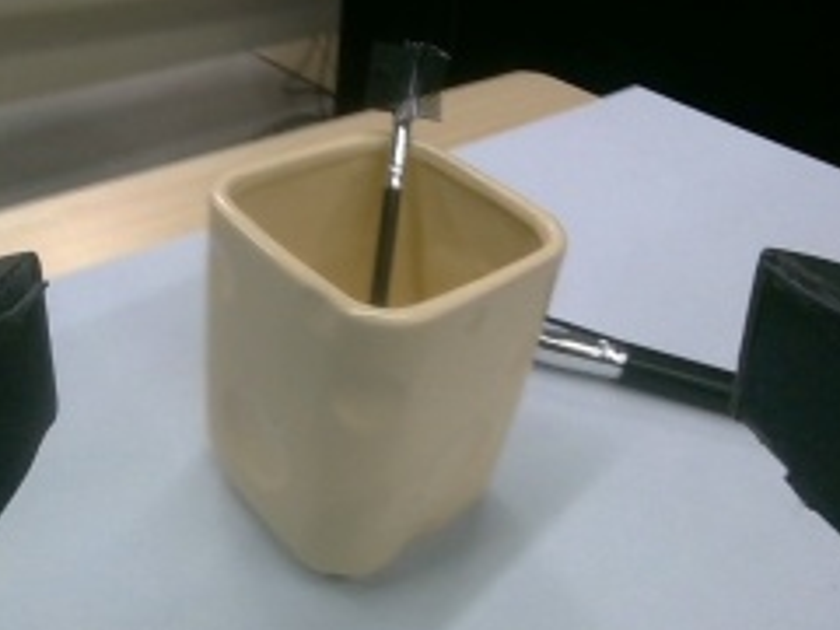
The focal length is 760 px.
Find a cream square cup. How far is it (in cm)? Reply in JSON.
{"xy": [379, 355], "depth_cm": 17.6}
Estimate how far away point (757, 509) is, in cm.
27.1
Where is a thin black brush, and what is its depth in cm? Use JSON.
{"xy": [400, 159], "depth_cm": 24.3}
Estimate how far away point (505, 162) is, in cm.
48.0
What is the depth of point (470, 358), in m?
0.19
